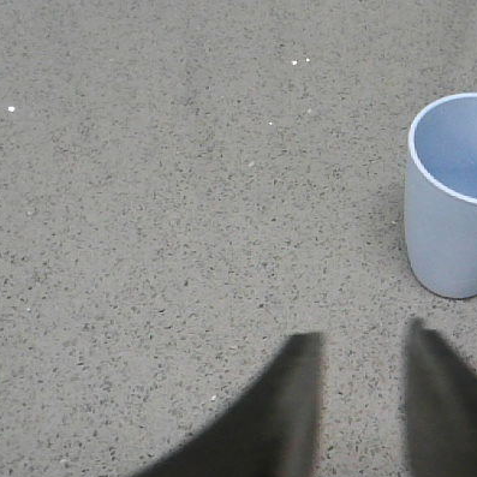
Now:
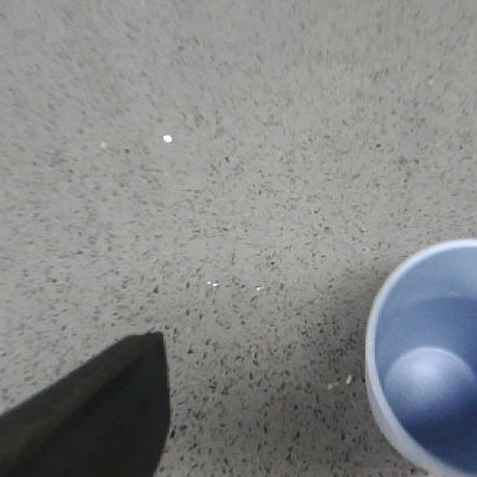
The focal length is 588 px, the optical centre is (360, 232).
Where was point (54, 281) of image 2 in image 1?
[180, 170]
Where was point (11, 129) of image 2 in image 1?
[160, 83]
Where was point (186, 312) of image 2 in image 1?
[272, 197]
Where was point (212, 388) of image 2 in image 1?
[287, 243]
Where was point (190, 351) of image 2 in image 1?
[273, 219]
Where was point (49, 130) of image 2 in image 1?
[186, 85]
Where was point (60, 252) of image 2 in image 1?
[186, 154]
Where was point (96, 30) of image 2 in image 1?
[224, 33]
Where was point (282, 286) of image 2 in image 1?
[344, 188]
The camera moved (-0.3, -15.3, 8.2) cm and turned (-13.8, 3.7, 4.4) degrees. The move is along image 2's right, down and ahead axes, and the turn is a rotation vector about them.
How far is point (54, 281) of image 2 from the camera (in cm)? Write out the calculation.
Match in image 1: (180, 170)
Lens distortion: small
With the camera's turn undone = (180, 170) rotated by (13.8, -3.7, -4.4) degrees = (116, 34)
Disparity in y = 34 - 281 = -247 px
Pixels from centre = 34 - 232 = -198 px
Depth = (focal length * move down - pixels from centre * move ahead) / disparity = (588 * (-15.3) - (-198) * 8.2) / (-247) = (-8996.4 - (-1623.6)) / (-247) = -7372.8 / (-247) = 29.8 cm
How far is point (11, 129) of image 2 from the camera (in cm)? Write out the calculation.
Match in image 1: (160, 83)
Lens distortion: small
With the camera's turn undone = (160, 83) rotated by (13.8, -3.7, -4.4) degrees = (77, -67)
Disparity in y = -67 - 129 = -196 px
Pixels from centre = -67 - 232 = -299 px
Depth = (focal length * move down - pixels from centre * move ahead) / disparity = (588 * (-15.3) - (-299) * 8.2) / (-196) = (-8996.4 - (-2451.8)) / (-196) = -6544.6 / (-196) = 33.4 cm
